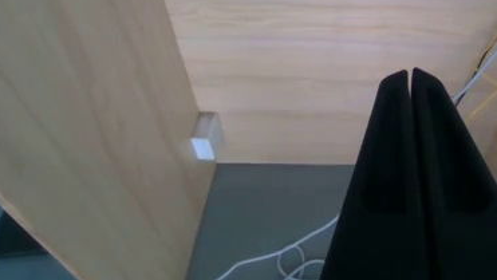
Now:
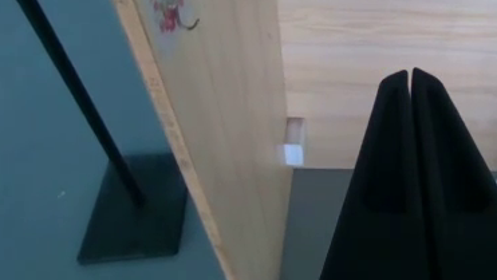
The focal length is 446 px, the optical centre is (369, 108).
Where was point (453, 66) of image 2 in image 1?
[352, 58]
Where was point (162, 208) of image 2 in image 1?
hidden
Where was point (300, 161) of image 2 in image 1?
[211, 156]
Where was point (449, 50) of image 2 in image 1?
[345, 41]
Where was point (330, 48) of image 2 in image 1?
[226, 41]
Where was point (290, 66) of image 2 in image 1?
[190, 58]
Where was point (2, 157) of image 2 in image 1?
out of view
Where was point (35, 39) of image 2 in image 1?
out of view
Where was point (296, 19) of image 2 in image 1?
[186, 12]
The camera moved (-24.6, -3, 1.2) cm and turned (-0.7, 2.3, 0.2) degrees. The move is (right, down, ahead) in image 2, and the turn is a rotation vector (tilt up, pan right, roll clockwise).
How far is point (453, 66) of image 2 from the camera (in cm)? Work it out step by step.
In image 1: (352, 58)
Lens distortion: small
Without the rotation = (352, 58) rotated by (0.7, -2.3, -0.2) degrees = (334, 52)
Shift in x = 334 - 453 = -119 px
Pixels from centre = 334 - 369 = -35 px
Depth = (focal length * move right - pixels from centre * move ahead) / shift = (446 * (-24.6) - (-35) * 1.2) / (-119) = (-10971.6 - (-42)) / (-119) = -10929.6 / (-119) = 91.8 cm
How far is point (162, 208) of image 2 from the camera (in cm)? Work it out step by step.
In image 1: hidden, so can't triangulate
Estimated depth: about 100.2 cm
